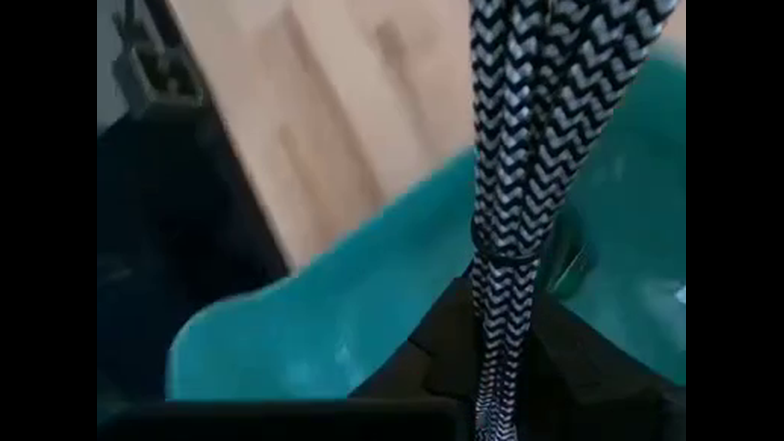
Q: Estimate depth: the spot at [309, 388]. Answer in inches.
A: ~13.7 in.
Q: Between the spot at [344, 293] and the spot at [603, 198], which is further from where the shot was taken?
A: The spot at [344, 293].
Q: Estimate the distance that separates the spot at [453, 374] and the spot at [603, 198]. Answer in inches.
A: ~8.9 in.
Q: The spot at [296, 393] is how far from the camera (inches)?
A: ~13.7 in.
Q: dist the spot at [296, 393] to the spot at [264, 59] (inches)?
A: ~9.4 in.
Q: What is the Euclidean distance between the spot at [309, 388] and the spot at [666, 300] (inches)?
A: ~9.4 in.
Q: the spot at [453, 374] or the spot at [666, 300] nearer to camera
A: The spot at [453, 374].
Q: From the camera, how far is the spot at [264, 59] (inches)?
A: ~14.3 in.
